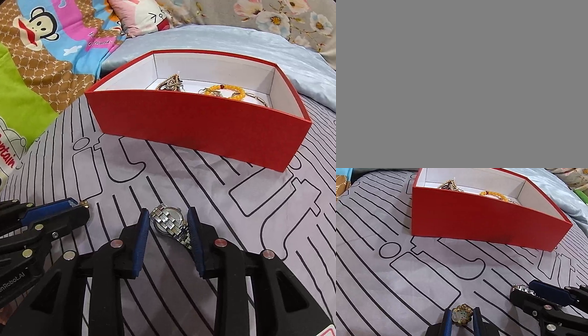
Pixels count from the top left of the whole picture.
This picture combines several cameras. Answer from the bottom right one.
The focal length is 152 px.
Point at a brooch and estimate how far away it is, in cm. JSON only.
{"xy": [461, 317], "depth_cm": 12.7}
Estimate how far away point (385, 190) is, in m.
0.228
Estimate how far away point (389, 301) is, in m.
0.126
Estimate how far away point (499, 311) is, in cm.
14.8
